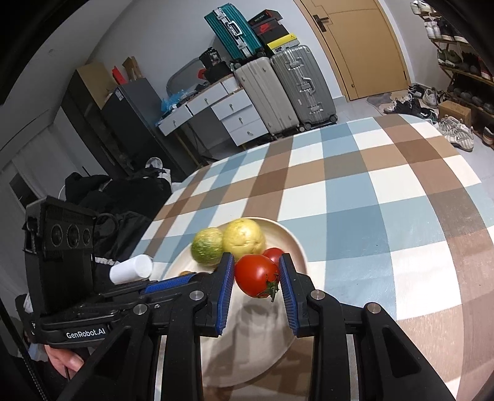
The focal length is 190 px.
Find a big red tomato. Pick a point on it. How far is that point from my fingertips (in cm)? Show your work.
Where the fingertips would meet: at (257, 265), depth ≈ 12.9 cm
Big red tomato: at (256, 279), depth ≈ 12.0 cm
Forward = object depth − fingertip depth = 12.0 − 12.9 = -0.9 cm
Right of the fingertips ≈ -0.1 cm
Down from the fingertips ≈ 0.7 cm
Total distance = √(forward² + right² + down²) = √((-0.9)² + (-0.1)² + 0.7²) = 1.1 cm
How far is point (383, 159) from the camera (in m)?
0.229
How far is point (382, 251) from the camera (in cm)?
14.9
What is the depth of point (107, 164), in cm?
210.8
